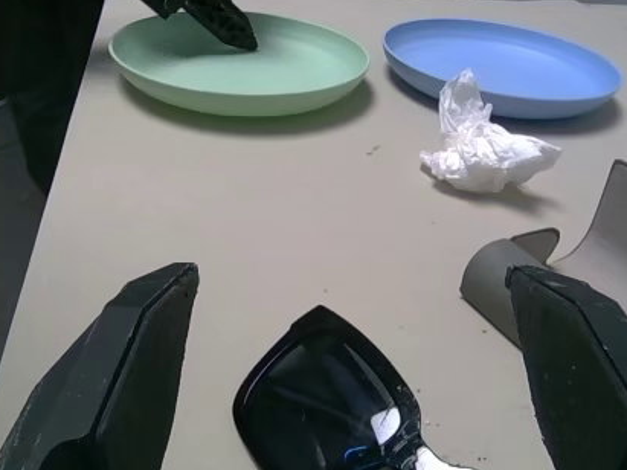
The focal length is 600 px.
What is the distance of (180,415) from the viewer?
0.20 m

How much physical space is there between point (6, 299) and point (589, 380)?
4.633 feet

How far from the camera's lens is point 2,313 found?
1.27m

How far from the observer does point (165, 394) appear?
0.10m

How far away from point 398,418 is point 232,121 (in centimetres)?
25.2

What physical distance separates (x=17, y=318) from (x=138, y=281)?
0.14 metres

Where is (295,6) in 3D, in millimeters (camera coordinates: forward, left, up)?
(628, 19, 240)

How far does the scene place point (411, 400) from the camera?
18.5 cm

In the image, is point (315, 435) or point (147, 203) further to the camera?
point (147, 203)

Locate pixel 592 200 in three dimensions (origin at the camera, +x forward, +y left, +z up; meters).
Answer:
(0.348, -0.161, 0.020)

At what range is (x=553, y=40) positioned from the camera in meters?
0.53

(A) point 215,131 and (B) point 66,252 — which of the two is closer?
(B) point 66,252

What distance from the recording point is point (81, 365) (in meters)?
0.09

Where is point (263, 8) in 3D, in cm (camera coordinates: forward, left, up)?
(60.8, 5.1, 23.2)

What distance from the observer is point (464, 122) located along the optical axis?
34.4 cm

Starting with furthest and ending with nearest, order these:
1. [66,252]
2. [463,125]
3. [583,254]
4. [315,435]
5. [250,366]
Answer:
[463,125]
[583,254]
[66,252]
[250,366]
[315,435]

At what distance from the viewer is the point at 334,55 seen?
489 mm

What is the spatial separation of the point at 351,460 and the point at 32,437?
0.12 metres

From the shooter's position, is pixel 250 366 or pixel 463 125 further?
pixel 463 125

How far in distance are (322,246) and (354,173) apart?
77 millimetres

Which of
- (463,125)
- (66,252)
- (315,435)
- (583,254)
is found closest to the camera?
(315,435)

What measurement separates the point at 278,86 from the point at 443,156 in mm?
152

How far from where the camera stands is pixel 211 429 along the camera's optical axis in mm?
192
